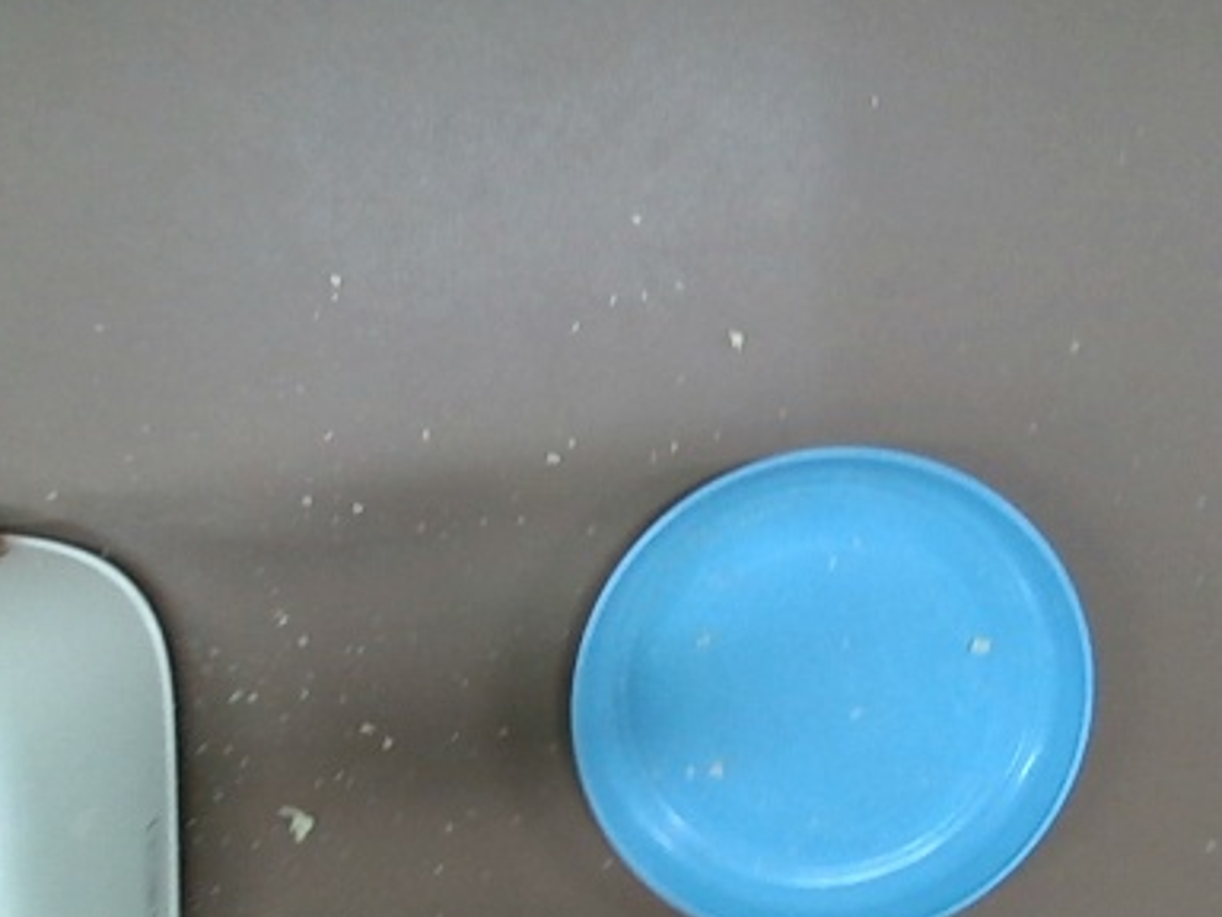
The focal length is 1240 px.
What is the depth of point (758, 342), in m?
0.462
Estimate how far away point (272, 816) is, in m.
0.491
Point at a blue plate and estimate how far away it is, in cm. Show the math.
Position in the image: (835, 692)
Edge pixels: (574, 698), (1089, 698)
Size in the image = 1089 - 574 = 515 px
Physical size ~ 19.8 cm
Depth = focal length * physical size / size in the image = 1240 * 19.8 / 515 = 47.7 cm
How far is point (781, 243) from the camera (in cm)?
45.5
